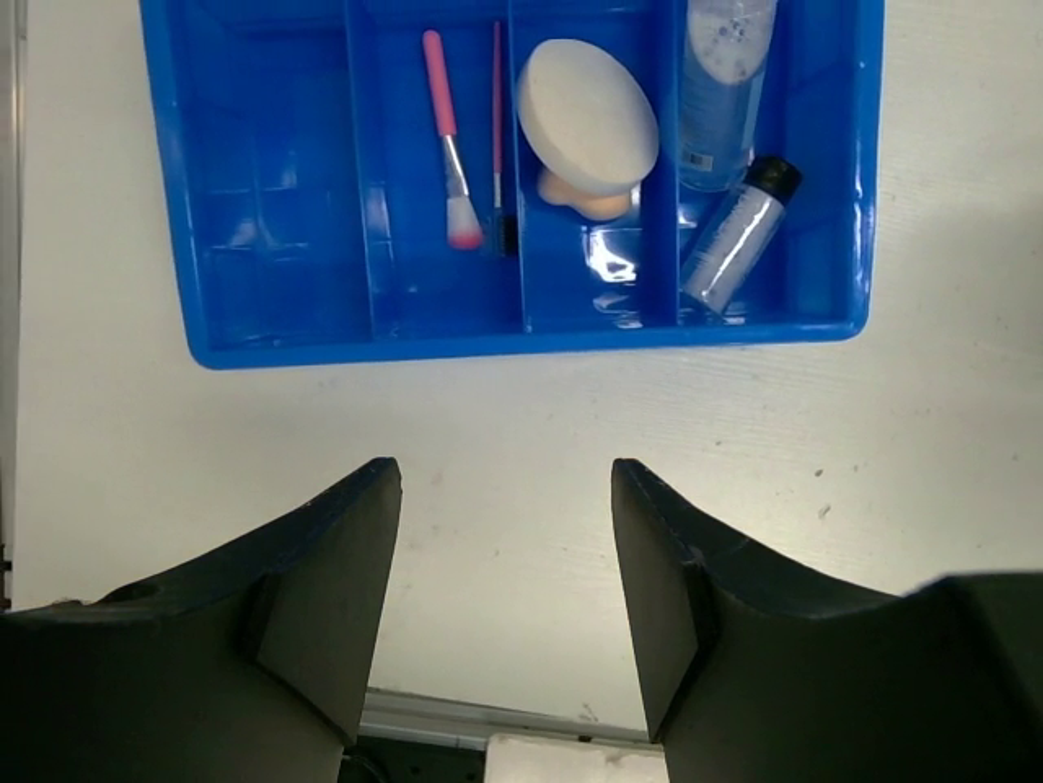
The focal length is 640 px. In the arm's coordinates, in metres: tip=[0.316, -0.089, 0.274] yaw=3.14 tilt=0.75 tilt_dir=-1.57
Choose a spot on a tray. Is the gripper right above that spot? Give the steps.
Tray: pixel (302, 154)
Spot straight below the gripper: (520, 370)
Error right in the image: about -0.130 m
Error up in the image: about 0.134 m
Image right, in the arm's axes = (cos(yaw), sin(yaw)) = (cos(3.14), sin(3.14)) = (-1.000, 0.002)
Image up, in the arm's axes = (-sin(yaw), cos(yaw)) = (-0.002, -1.000)
Move = error right * image right + error up * image up = -0.130 * (-1.000, 0.002) + 0.134 * (-0.002, -1.000) = (0.130, -0.134) m
Target = tip + move = (0.316, -0.089) + (0.130, -0.134) = (0.446, -0.223) m
Length of the move = sqrt(0.130^2 + (-0.134)^2) = 0.187 m
Lined up (within 0.02 m)? 0.187 >= 0.02, so no
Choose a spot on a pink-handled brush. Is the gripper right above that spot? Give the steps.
Pink-handled brush: pixel (465, 229)
Spot straight below the gripper: (520, 370)
Error right in the image: about -0.032 m
Error up in the image: about 0.087 m
Image right, in the arm's axes = (cos(yaw), sin(yaw)) = (cos(3.14), sin(3.14)) = (-1.000, 0.002)
Image up, in the arm's axes = (-sin(yaw), cos(yaw)) = (-0.002, -1.000)
Move = error right * image right + error up * image up = -0.032 * (-1.000, 0.002) + 0.087 * (-0.002, -1.000) = (0.032, -0.087) m
Target = tip + move = (0.316, -0.089) + (0.032, -0.087) = (0.348, -0.176) m
Length of the move = sqrt(0.032^2 + (-0.087)^2) = 0.093 m
Lined up (within 0.02 m)? 0.093 >= 0.02, so no
